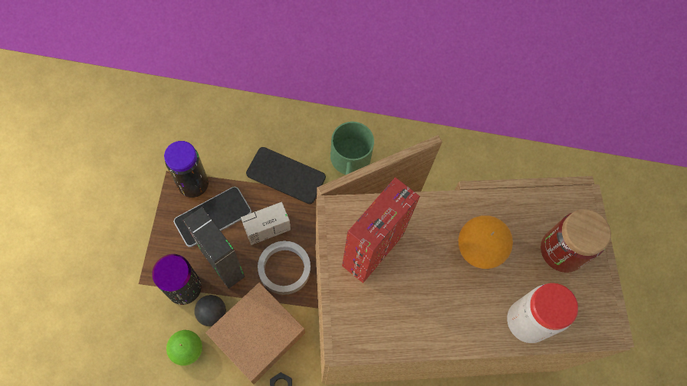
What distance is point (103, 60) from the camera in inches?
97.00

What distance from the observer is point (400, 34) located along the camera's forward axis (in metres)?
2.565

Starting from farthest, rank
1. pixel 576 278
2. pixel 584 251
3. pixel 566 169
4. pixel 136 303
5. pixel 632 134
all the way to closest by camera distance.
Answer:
pixel 632 134, pixel 566 169, pixel 136 303, pixel 576 278, pixel 584 251

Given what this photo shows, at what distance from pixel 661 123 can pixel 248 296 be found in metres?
1.937

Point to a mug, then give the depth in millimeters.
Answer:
(351,147), 1350 millimeters

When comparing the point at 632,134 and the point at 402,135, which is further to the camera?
the point at 632,134

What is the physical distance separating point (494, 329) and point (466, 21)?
6.231 ft

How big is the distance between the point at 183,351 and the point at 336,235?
0.377 m

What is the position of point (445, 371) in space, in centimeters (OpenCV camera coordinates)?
(16.8, 29.7, 108.5)

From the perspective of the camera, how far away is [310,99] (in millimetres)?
2443

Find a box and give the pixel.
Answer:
(256, 332)

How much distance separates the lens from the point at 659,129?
2462 mm

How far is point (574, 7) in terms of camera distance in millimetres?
2648

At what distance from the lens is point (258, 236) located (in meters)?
1.238

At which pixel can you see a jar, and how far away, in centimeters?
(576, 240), 88.7 centimeters

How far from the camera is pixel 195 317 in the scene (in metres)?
1.180

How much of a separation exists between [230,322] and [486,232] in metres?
0.500

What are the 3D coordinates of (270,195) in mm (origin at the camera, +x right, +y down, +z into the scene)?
(-146, 5, 1308)

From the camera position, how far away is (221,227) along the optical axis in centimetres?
127.1

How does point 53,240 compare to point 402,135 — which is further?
point 402,135
